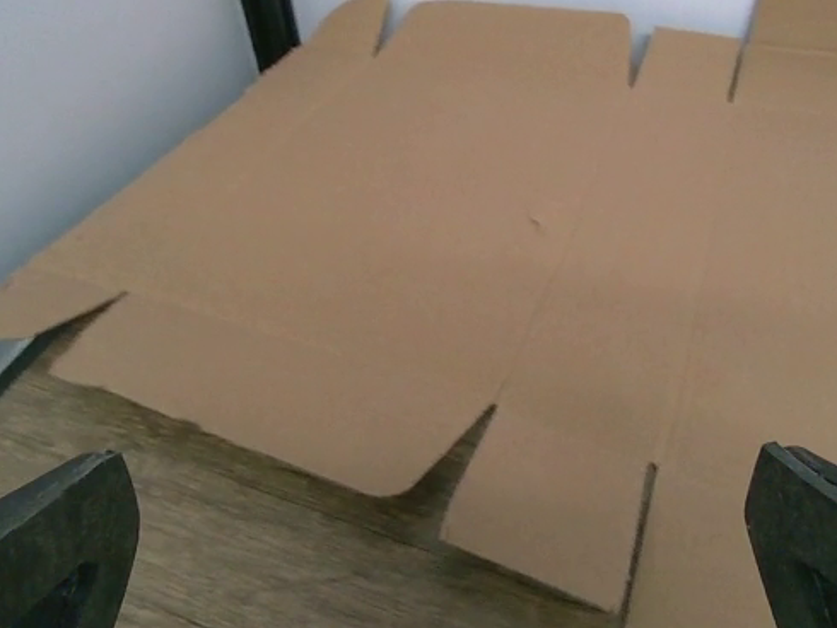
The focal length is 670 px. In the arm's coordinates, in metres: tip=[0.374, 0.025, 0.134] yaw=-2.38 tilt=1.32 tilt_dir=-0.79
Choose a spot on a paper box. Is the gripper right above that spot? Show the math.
Paper box: at (448, 243)
Spot straight below the gripper: below the image
Offset right in the image ≈ -0.003 m
Offset up in the image ≈ 0.196 m
Image right, in the arm's axes = (cos(yaw), sin(yaw)) = (cos(-2.38), sin(-2.38)) = (-0.724, -0.690)
Image up, in the arm's axes = (-sin(yaw), cos(yaw)) = (0.690, -0.724)
Move = offset right × image right + offset up × image up = -0.003 × (-0.724, -0.690) + 0.196 × (0.690, -0.724) = (0.137, -0.140) m
Target = tip + move = (0.374, 0.025) + (0.137, -0.140) = (0.511, -0.115) m
Distance to move = √(0.137² + (-0.140)²) = 0.196 m
Lined up (within 0.02 m)? 0.196 ≥ 0.02, so no
